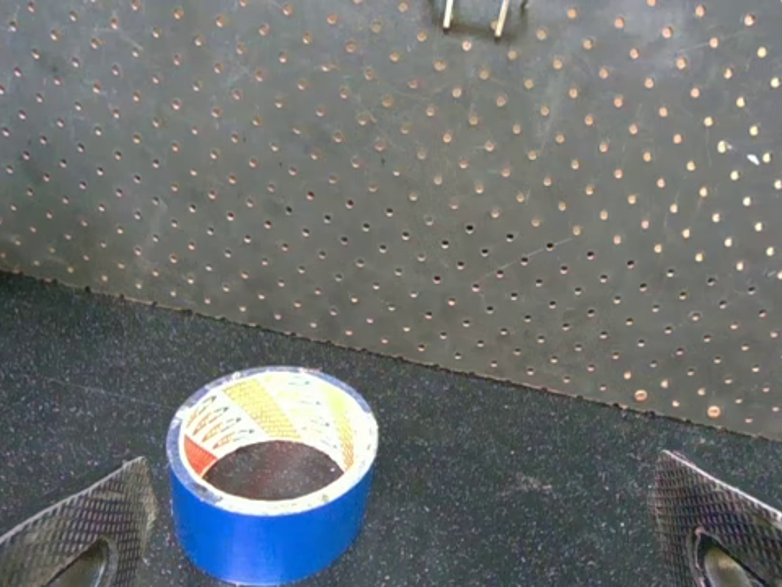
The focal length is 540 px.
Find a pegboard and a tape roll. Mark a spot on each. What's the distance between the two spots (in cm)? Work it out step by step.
Pegboard: at (585, 206), depth ≈ 31.8 cm
Tape roll: at (269, 540), depth ≈ 21.1 cm
Gap in the image plane ≈ 22.2 cm
Depth gap = 31.8 − 21.1 = 10.7 cm
Straight-line distance = √(gap in the image plane² + depth gap²) = √(22.2² + 10.7²) = 24.6 cm
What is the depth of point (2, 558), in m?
0.063
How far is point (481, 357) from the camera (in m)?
0.369
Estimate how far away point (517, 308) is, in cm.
35.1
